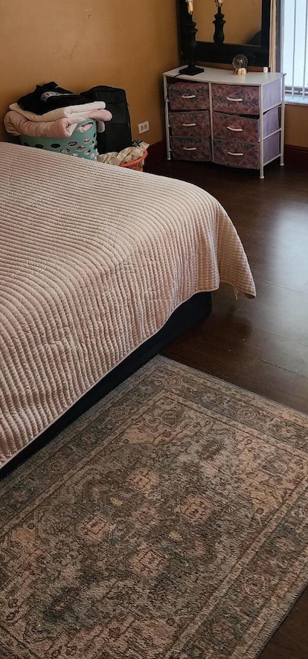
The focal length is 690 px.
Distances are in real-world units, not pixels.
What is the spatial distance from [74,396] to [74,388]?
30 millimetres

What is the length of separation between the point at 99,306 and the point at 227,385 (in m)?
0.60

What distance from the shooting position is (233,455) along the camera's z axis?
2241 millimetres

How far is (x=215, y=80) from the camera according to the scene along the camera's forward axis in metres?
4.12

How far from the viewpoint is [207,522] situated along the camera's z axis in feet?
6.64

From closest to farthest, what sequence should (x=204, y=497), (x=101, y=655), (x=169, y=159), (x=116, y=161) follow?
(x=101, y=655) < (x=204, y=497) < (x=116, y=161) < (x=169, y=159)

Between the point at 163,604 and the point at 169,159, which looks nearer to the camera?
the point at 163,604

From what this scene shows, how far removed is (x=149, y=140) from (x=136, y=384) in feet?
8.26

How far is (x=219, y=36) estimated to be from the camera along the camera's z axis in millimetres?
4314

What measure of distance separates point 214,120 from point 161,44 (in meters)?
0.71

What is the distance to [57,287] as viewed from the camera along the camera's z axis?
2129mm

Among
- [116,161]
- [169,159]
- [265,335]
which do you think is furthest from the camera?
[169,159]

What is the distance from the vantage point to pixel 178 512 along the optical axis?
206 cm

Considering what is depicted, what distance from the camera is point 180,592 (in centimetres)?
185

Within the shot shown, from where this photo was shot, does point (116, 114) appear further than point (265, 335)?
Yes

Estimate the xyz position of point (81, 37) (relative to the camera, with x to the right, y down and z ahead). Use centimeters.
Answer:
(-42, -169, 387)

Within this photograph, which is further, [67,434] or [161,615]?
[67,434]

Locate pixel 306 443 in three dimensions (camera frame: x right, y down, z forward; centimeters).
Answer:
(49, 36, 226)

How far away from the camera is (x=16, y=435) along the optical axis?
6.80 ft

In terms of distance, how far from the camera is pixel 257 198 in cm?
397

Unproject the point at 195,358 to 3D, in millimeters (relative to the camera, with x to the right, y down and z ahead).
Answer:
(160, 108, 2709)

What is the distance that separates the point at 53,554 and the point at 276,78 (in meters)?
3.18

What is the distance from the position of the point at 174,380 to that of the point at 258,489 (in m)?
0.61
